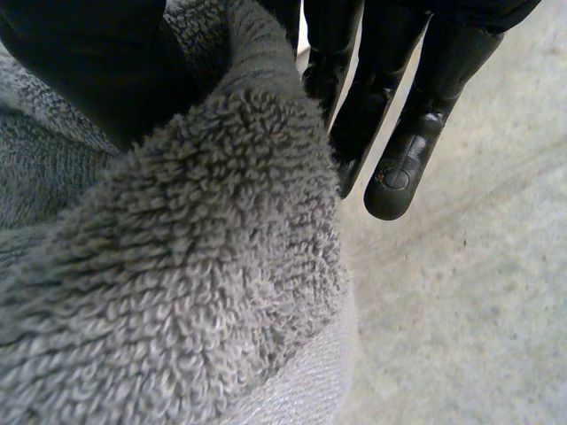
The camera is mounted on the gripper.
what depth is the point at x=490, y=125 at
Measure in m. About 0.700 m
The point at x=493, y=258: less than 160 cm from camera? Yes
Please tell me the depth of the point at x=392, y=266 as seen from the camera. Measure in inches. About 27.7 in
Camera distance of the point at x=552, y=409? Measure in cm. About 53.7 cm
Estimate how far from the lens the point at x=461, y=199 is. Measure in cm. About 68.3 cm
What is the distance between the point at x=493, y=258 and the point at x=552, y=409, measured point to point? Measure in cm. About 24.2 cm
